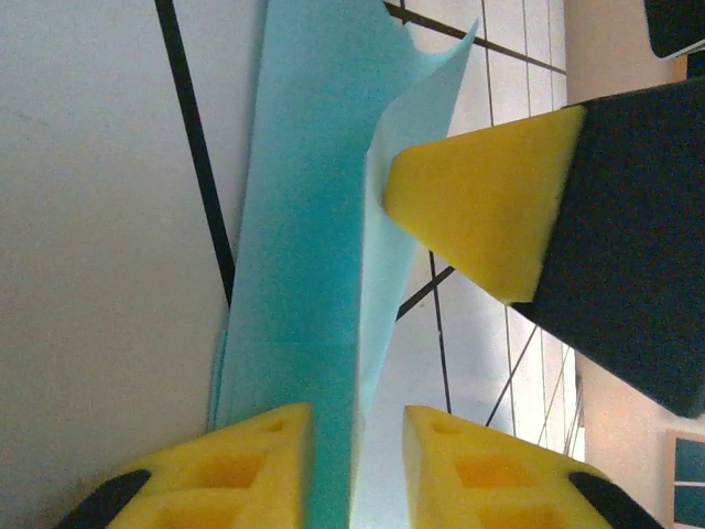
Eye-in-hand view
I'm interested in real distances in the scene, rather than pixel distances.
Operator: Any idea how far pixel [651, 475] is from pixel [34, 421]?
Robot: 0.769 meters
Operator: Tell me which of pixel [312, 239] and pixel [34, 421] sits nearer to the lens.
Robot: Pixel [34, 421]
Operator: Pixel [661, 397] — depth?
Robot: 0.067 meters
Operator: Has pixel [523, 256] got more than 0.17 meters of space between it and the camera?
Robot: No
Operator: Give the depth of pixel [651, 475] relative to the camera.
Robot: 0.607 meters
